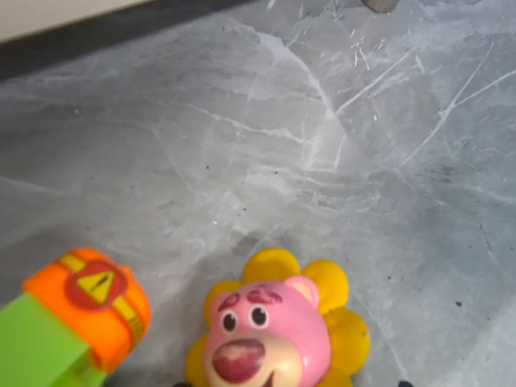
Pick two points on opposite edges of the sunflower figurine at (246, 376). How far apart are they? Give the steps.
True size ≈ 4.7 cm
Endpoints: (186, 376), (350, 376)
Size in the image = 350 - 186 = 164 px
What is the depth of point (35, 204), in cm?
10.5
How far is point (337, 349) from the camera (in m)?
0.09
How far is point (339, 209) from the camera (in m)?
0.13
